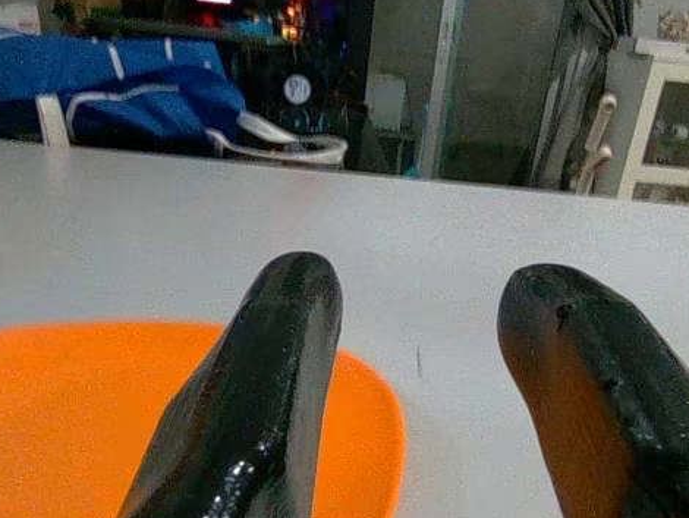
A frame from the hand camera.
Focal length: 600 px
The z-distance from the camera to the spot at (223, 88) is 31.9 inches.
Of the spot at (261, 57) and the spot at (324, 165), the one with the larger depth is the spot at (261, 57).
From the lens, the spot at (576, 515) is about 3.0 inches away.
